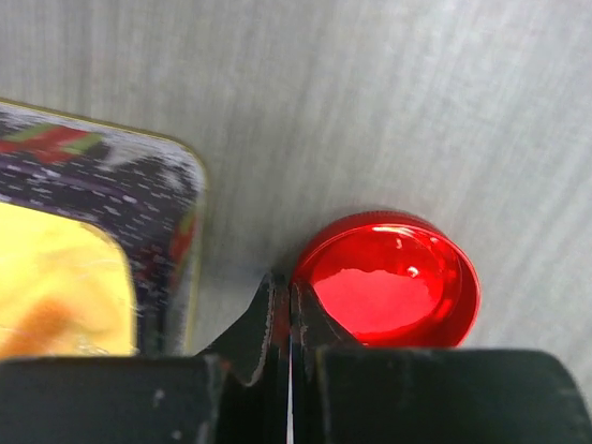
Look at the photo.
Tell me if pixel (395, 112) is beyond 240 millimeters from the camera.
No
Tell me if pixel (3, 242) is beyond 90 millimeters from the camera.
Yes
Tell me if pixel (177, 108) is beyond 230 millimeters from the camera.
No
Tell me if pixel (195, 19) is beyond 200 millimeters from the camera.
No
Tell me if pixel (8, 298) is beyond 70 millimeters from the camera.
Yes
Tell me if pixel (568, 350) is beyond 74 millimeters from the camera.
Yes
